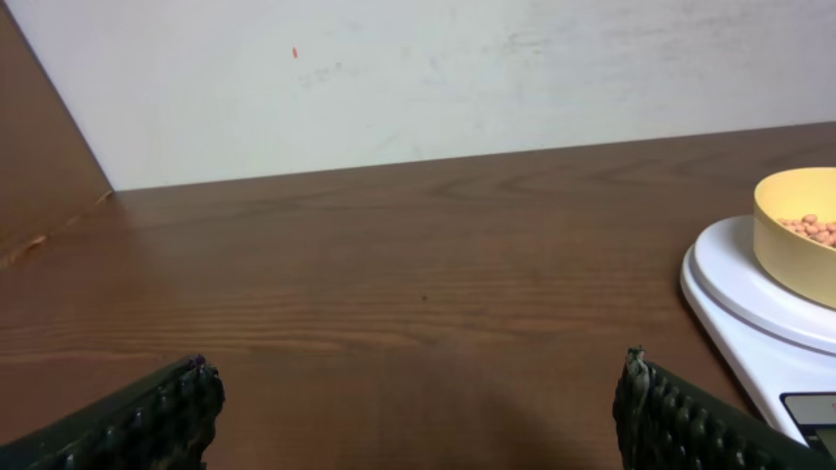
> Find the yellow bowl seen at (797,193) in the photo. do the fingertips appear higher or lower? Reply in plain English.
The fingertips are lower in the photo.
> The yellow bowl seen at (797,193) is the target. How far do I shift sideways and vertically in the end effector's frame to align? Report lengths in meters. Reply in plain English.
Shift 0.271 m right and 0.034 m down.
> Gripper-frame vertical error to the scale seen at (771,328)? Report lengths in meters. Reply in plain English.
Go 0.089 m down.
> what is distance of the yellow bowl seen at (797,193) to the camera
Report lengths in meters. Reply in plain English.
0.302 m from the camera.
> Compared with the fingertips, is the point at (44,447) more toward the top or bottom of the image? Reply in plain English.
The point at (44,447) is nearer the bottom of the image than the fingertips.
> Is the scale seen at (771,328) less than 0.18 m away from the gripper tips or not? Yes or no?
no
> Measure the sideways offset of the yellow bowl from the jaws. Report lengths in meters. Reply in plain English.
About 0.271 m right.
